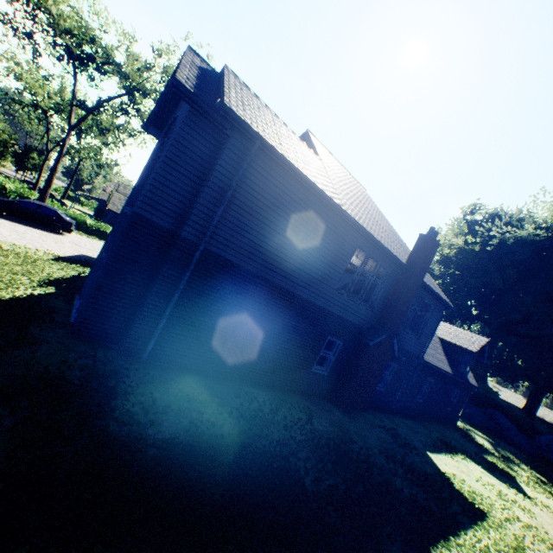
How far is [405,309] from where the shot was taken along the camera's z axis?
1294 centimetres

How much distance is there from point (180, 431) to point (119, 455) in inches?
54.4

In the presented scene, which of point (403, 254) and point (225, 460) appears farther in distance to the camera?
point (403, 254)

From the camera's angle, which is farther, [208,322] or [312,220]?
[312,220]

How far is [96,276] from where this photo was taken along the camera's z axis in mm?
8250

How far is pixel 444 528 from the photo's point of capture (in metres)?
7.00

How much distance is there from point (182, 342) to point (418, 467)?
954cm

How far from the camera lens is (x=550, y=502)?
559 inches

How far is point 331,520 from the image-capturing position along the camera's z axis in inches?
214

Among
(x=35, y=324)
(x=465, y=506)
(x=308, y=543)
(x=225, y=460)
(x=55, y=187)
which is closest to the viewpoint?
(x=308, y=543)

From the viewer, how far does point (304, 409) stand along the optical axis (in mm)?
9500

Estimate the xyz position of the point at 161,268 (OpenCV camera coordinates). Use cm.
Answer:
(-317, -23, 759)

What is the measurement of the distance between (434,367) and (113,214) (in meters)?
36.2

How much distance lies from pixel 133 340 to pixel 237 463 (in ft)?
13.3

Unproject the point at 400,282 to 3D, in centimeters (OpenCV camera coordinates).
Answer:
(572, 30, 1277)

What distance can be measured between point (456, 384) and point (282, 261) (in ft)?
61.5

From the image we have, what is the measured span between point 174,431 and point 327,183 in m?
9.14

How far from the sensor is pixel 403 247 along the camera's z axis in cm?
1516

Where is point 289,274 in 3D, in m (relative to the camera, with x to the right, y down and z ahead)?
(0.43, -0.07, 9.59)

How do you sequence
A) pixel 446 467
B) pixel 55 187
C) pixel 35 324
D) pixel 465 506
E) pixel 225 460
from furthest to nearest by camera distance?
pixel 55 187, pixel 446 467, pixel 465 506, pixel 35 324, pixel 225 460

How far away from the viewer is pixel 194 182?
774cm

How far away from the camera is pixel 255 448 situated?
6.52 m
